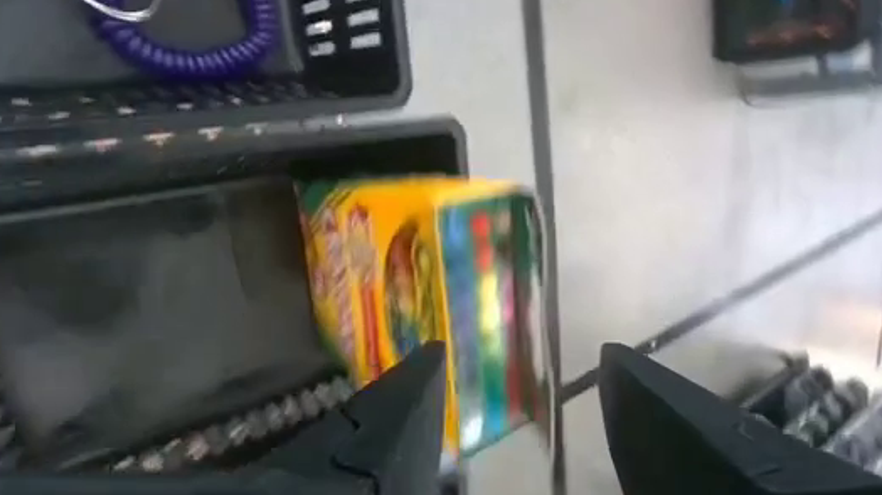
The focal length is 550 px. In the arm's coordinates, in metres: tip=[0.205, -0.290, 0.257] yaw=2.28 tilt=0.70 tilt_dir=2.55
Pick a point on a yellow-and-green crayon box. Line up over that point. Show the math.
Yellow-and-green crayon box: at (428, 307)
Spot straight below the gripper: (349, 290)
Error right in the image ≈ 0.005 m
Error up in the image ≈ 0.001 m
Image right, in the arm's axes = (cos(yaw), sin(yaw)) = (cos(2.28), sin(2.28)) = (-0.651, 0.759)
Image up, in the arm's axes = (-sin(yaw), cos(yaw)) = (-0.759, -0.651)
Move = error right * image right + error up * image up = 0.005 * (-0.651, 0.759) + 0.001 * (-0.759, -0.651) = (-0.004, 0.003) m
Target = tip + move = (0.205, -0.290) + (-0.004, 0.003) = (0.201, -0.287) m
Length of the move = sqrt((-0.004)^2 + 0.003^2) = 0.005 m
Lined up already (within 0.02 m)? 0.005 < 0.02, so yes
